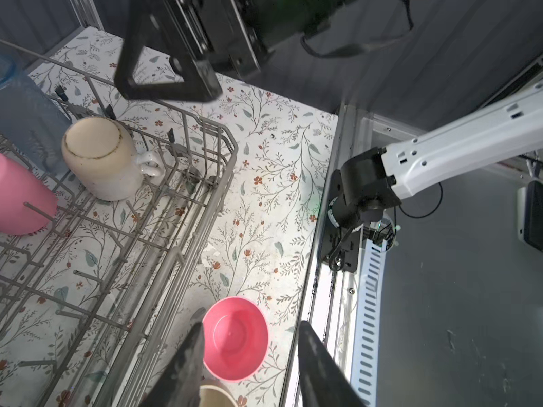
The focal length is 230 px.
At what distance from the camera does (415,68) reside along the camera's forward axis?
518 mm

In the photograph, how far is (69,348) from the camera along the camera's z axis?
0.29 metres

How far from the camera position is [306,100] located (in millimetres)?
640

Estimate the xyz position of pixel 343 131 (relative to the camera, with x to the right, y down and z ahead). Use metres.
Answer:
(0.173, -0.164, 0.577)

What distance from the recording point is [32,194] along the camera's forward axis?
0.910ft

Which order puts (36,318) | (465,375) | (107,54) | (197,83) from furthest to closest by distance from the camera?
1. (107,54)
2. (465,375)
3. (36,318)
4. (197,83)

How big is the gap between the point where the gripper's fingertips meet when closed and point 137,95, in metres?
0.16

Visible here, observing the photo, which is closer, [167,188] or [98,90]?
[167,188]

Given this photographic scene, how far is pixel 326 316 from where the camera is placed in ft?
1.26

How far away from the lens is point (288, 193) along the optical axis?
1.544ft

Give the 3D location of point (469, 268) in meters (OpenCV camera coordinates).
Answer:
(0.376, 0.117, 0.476)

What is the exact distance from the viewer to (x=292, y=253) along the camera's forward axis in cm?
41.7

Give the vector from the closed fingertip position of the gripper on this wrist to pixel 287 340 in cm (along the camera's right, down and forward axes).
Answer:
(3.3, 14.7, 26.2)

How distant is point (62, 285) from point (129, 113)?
34.2 centimetres

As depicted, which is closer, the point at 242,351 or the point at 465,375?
the point at 242,351

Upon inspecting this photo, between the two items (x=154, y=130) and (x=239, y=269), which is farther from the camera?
(x=154, y=130)

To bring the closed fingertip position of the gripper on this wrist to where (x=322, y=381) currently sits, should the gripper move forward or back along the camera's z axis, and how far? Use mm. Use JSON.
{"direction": "back", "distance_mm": 28}

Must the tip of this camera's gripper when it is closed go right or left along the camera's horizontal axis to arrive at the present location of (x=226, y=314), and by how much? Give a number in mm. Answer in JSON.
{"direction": "left", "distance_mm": 59}

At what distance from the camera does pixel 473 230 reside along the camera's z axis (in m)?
0.52

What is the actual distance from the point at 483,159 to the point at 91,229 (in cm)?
56.6

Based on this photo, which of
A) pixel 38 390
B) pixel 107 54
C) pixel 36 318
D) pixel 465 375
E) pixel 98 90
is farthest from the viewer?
pixel 107 54

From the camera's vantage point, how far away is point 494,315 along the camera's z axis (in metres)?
0.44

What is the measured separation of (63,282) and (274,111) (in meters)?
0.52

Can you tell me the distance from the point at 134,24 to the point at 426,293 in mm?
533

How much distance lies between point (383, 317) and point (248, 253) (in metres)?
0.25

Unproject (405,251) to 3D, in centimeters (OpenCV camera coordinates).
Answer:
(25.3, 8.6, 46.5)

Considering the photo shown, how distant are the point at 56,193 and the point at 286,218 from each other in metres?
0.42
